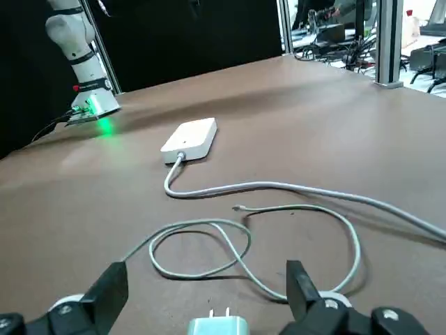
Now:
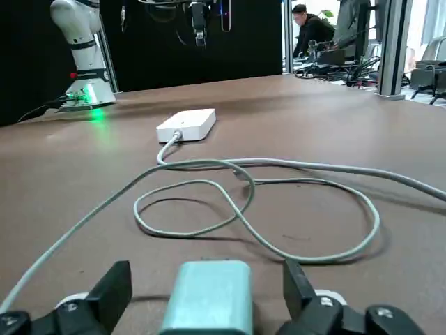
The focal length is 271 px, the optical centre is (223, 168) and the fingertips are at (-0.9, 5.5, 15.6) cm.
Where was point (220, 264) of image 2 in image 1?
[222, 321]
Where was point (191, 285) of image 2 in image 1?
out of view
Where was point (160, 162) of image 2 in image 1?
[167, 190]
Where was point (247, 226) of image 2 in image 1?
[247, 271]
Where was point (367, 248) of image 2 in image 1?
[349, 284]
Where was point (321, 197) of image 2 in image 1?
[312, 226]
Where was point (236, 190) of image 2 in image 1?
[238, 221]
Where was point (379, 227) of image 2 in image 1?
[361, 259]
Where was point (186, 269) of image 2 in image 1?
[193, 325]
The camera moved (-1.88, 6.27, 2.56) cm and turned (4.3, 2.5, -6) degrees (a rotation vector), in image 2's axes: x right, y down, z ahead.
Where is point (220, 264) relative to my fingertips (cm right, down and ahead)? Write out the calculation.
Same point in image 1: (222, 321)
Lens distortion: small
Corrected for the turn = (222, 321) rotated by (-4.3, -2.5, 6) degrees = (192, 348)
Parallax in y = 348 - 264 = 84 px
Pixels from centre = 348 - 168 = 180 px
Depth = (focal length * move down - pixels from centre * move ahead) / parallax = (271 * 6.27 - 180 * 2.56) / 84 = (1699.17 - 460.8) / 84 = 1238.37 / 84 = 14.7 cm
Right of the camera = (x - centre x) * depth / focal length = (220 - 223) * 14.7 / 271 = -0.2 cm
Down from the camera = (y - centre y) * depth / focal length = (264 - 168) * 14.7 / 271 = 5.2 cm
From the fingertips = (right, down, depth) - fingertips = (-0.2, 5.2, 14.7) - (-0.9, 5.5, 15.6) = (0.7, -0.3, -0.9) cm
Between the fingers? yes
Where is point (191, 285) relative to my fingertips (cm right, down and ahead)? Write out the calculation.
Same point in image 1: out of view, so can't triangulate
Estimated depth ≈ 13.7 cm
Right of the camera = (x - centre x) * depth / focal length = (191 - 223) * 13.7 / 271 = -1.6 cm
Down from the camera = (y - centre y) * depth / focal length = (285 - 168) * 13.7 / 271 = 5.9 cm
From the fingertips = (right, down, depth) - fingertips = (-1.6, 5.9, 13.7) - (-0.9, 5.5, 15.6) = (-0.7, 0.4, -1.9) cm
Between the fingers? yes
